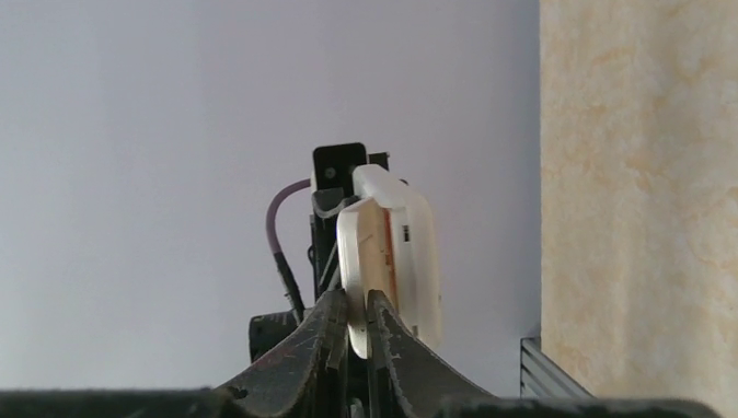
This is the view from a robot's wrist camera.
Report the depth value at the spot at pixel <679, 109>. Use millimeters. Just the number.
389

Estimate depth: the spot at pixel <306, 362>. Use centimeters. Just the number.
8.5

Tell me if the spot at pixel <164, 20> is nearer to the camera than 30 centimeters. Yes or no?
no

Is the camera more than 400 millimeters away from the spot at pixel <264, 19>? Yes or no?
yes

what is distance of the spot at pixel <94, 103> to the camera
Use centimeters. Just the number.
63.7

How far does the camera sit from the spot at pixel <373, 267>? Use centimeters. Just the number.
14.8

